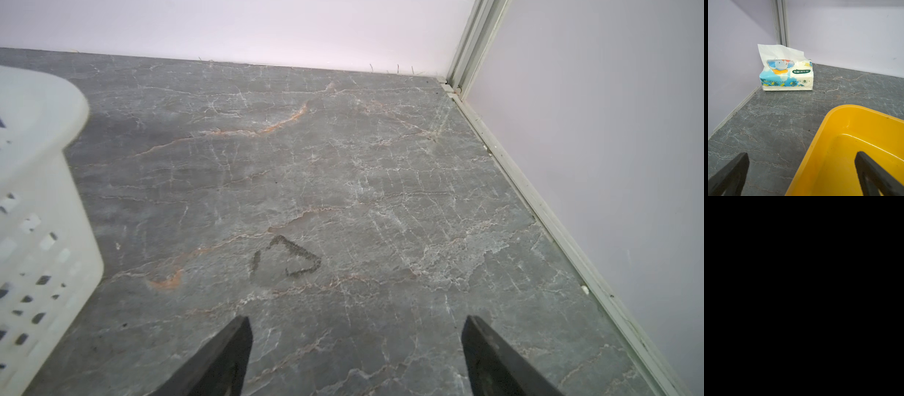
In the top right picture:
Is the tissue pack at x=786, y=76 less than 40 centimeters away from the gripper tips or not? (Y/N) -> Y
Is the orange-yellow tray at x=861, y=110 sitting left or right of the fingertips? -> right
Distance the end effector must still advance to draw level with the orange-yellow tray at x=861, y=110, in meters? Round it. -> 0.09 meters
